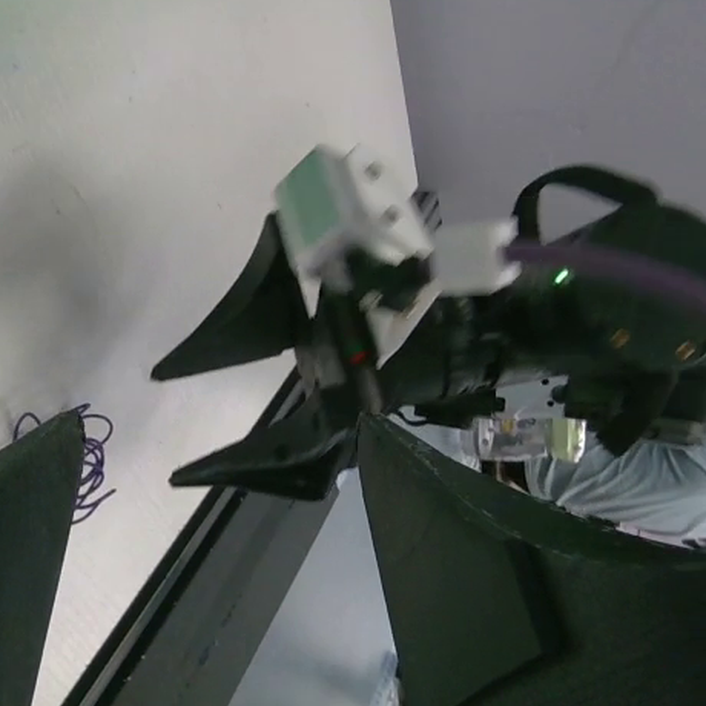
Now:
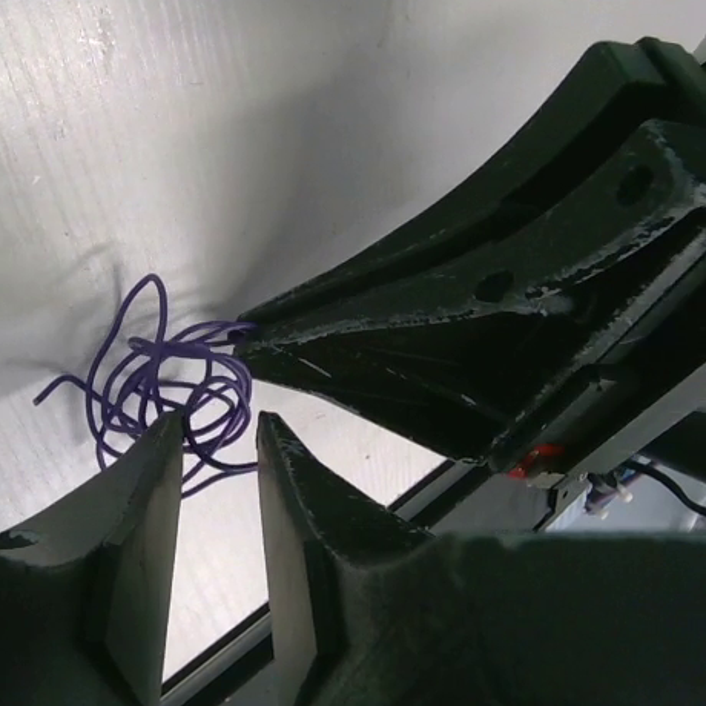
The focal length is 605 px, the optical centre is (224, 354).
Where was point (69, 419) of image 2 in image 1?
hidden
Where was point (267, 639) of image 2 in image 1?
[157, 606]
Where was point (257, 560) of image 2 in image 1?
[129, 554]
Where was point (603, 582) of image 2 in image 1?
on the gripper
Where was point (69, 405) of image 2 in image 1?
out of view
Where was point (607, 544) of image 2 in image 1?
on the gripper
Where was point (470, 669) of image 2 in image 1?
on the gripper
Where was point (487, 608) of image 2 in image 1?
on the gripper
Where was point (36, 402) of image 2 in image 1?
out of view
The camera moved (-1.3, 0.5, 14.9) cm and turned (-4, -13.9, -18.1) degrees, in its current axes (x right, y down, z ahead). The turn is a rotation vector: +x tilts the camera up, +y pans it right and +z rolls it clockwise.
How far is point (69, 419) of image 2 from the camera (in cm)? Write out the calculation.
Match in image 1: hidden, so can't triangulate
Depth by eye ≈ 17.1 cm
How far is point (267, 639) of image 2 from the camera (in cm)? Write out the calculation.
Match in image 1: (157, 606)
Lens distortion: small
Corrected for the turn = (157, 606) rotated by (4, 13.9, 18.1) degrees = (236, 546)
Disparity in y = 546 - 639 = -93 px
Pixels from centre = 546 - 354 = 192 px
Depth = (focal length · move down - pixels from centre · move ahead) / disparity = (605 · 0.5 - 192 · 14.9) / (-93) = (302.5 - 2860.8) / (-93) = -2558.3 / (-93) = 27.5 cm
